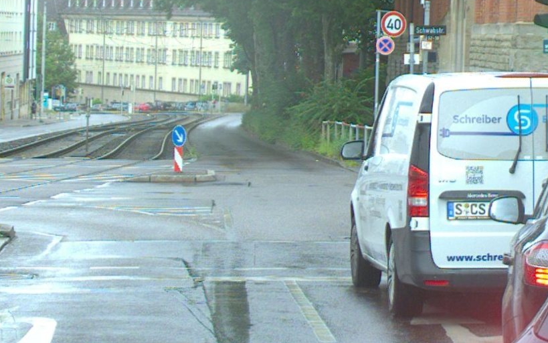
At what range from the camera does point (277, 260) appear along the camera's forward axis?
23730mm

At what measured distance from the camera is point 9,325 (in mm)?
16828

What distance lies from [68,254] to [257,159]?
2117cm

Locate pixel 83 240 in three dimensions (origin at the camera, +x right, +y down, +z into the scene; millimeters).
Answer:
(-2233, 804, 27073)

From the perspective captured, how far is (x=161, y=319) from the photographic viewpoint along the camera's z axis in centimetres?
1723

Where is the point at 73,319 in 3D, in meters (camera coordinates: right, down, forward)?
(-1.49, 1.09, 17.19)

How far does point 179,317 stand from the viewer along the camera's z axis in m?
17.2

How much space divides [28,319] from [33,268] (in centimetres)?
549

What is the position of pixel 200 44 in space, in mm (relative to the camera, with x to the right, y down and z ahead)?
(-1449, -2498, 45407)

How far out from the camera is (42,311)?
58.7 feet

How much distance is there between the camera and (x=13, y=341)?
15480 mm

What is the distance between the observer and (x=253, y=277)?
69.6 ft

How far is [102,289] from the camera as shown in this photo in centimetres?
2021

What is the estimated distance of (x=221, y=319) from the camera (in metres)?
17.2

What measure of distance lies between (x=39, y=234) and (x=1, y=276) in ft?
20.2

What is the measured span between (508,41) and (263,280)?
3867 centimetres
